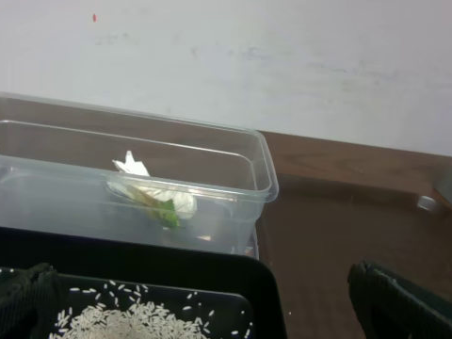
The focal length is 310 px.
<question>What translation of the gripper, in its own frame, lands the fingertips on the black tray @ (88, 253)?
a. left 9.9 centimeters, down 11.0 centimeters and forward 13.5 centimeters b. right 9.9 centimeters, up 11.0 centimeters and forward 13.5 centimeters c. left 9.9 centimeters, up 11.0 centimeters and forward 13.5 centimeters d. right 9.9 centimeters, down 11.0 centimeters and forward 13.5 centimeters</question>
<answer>a.</answer>
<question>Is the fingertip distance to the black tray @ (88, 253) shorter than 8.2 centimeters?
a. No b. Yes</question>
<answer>a.</answer>
